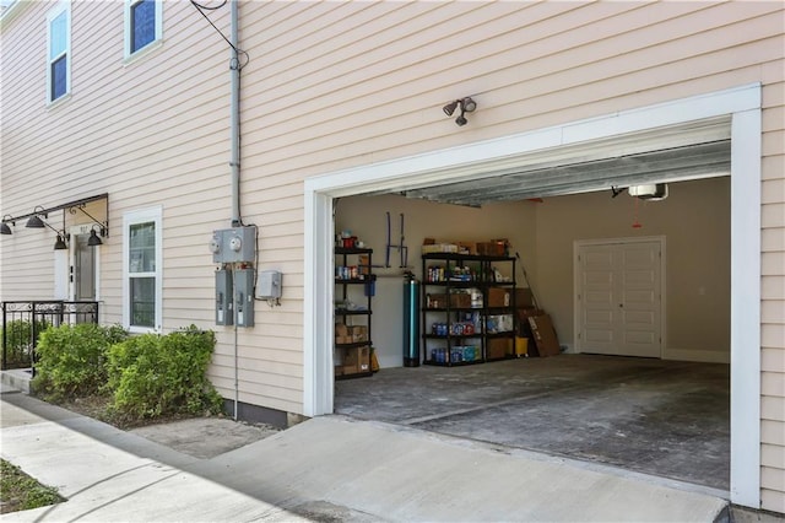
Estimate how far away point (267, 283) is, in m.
5.723
